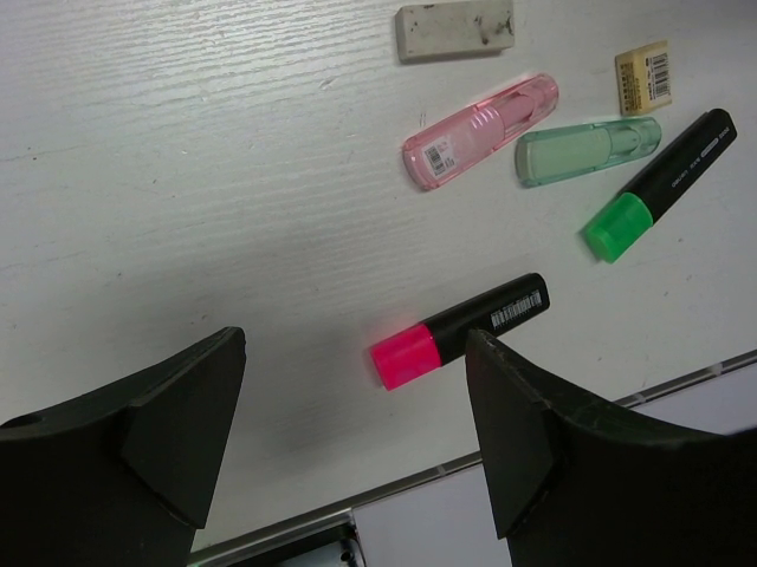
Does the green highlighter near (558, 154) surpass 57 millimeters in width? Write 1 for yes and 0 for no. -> 0
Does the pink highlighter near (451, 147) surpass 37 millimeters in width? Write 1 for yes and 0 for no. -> 0
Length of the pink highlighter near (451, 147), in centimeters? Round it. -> ~9 centimeters.
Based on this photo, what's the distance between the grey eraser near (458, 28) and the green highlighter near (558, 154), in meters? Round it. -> ~0.08 meters.
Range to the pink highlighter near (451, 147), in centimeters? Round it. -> ~22 centimeters.
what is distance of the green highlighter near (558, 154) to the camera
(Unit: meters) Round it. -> ~0.24 meters.
